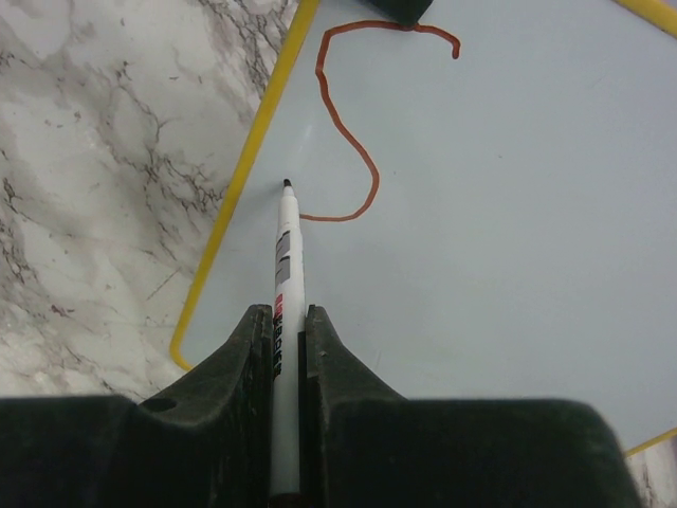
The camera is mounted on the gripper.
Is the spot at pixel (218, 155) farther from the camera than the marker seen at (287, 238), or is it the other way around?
the spot at pixel (218, 155)
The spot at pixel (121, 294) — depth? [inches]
roughly 12 in
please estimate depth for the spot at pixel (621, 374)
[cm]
roughly 29 cm
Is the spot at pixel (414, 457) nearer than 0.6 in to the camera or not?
no
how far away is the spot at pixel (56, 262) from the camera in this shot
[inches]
roughly 12 in
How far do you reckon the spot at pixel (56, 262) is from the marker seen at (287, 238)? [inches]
roughly 9 in
